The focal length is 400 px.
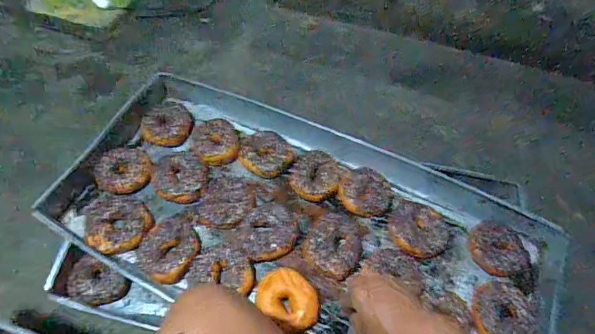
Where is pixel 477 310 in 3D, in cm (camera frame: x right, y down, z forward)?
(29.3, 23.4, 63.7)

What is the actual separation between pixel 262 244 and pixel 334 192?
0.159 m

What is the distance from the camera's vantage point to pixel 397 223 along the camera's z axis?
69.8 centimetres

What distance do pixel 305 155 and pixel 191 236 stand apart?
25.5 cm

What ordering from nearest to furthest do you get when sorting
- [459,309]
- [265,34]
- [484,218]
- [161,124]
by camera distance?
[459,309] < [484,218] < [161,124] < [265,34]

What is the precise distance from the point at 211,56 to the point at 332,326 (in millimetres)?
625

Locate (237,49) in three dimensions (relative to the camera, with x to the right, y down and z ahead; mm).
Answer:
(-137, -269, 904)

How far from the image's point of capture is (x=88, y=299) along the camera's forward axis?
0.677 meters

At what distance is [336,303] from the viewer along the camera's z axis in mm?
641

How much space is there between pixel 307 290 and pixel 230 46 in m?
0.566

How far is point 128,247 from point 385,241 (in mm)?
439

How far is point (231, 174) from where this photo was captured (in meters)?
0.742

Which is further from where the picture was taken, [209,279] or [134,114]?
[134,114]

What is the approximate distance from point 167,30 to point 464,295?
2.558ft

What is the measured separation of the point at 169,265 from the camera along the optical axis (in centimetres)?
66.3

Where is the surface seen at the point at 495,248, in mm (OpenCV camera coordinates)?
(341, 141, 674)

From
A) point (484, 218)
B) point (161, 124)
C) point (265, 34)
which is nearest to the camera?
point (484, 218)

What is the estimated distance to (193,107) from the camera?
88.5 cm

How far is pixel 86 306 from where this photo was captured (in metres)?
0.667

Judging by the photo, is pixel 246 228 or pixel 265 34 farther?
pixel 265 34

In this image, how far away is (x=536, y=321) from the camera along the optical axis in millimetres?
595

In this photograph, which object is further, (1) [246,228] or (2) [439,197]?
(2) [439,197]

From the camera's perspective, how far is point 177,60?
0.879 metres
